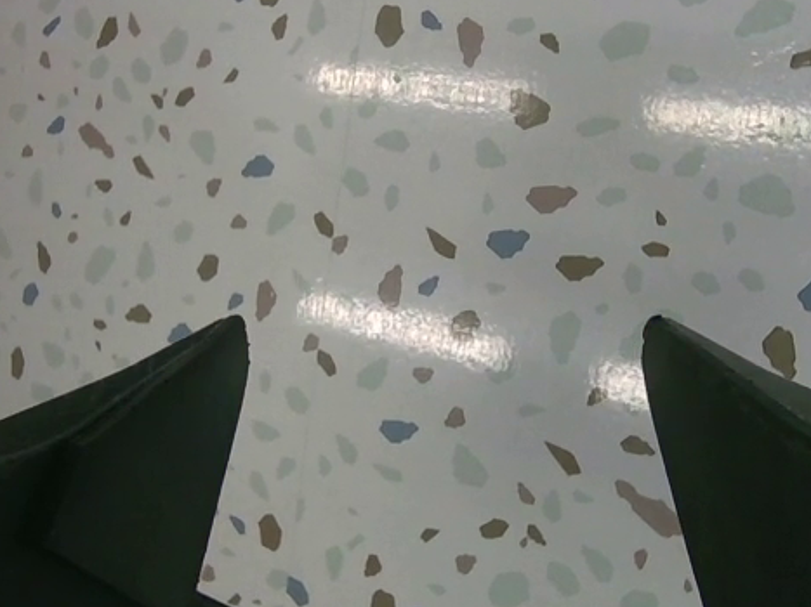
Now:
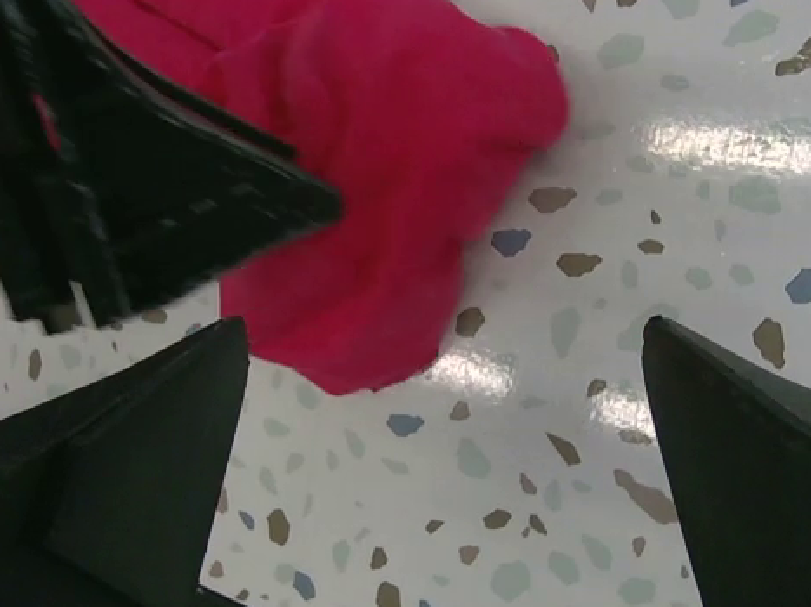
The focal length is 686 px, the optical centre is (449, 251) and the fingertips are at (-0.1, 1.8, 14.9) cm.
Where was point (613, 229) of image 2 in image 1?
[616, 230]
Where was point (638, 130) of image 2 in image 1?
[643, 126]
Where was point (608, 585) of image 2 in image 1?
[609, 597]
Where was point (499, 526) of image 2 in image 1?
[496, 535]
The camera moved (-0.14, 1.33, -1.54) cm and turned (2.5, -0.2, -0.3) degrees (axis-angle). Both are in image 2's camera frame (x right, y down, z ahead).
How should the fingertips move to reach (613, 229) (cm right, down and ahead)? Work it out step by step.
Match in image 1: (616, 230)
Lens distortion: small
Corrected for the turn = (616, 230) rotated by (-2.5, 0.2, 0.3) degrees = (619, 261)
Parallax in y = 261 - 229 = 32 px
Pixels from centre = 261 - 251 = 10 px
Depth = (focal length · move down - pixels from centre · move ahead) / parallax = (686 · 1.33 - 10 · (-1.54)) / 32 = (912.38 - (-15.4)) / 32 = 927.78 / 32 = 29.0 cm
Right of the camera = (x - centre x) · depth / focal length = (613 - 449) · 29.0 / 686 = 6.9 cm
Down from the camera = (y - centre y) · depth / focal length = (229 - 251) · 29.0 / 686 = -0.9 cm
From the fingertips = (right, down, depth) - fingertips = (6.9, -0.9, 29.0) - (-0.1, 1.8, 14.9) = (7.0, -2.7, 14.1) cm
Between the fingers? no
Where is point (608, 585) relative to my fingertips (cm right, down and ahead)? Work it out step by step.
Match in image 1: (609, 597)
Lens distortion: small
Corrected for the turn = (609, 597) rotated by (-2.5, 0.2, 0.3) degrees = (613, 637)
Parallax in y = 637 - 585 = 52 px
Pixels from centre = 637 - 251 = 386 px
Depth = (focal length · move down - pixels from centre · move ahead) / parallax = (686 · 1.33 - 386 · (-1.54)) / 52 = (912.38 - (-594.44)) / 52 = 1506.82 / 52 = 29.0 cm
Right of the camera ≈ 6.8 cm
Down from the camera ≈ 14.3 cm
From the fingertips = (right, down, depth) - fingertips = (6.8, 14.3, 29.0) - (-0.1, 1.8, 14.9) = (6.9, 12.5, 14.1) cm
Between the fingers? no
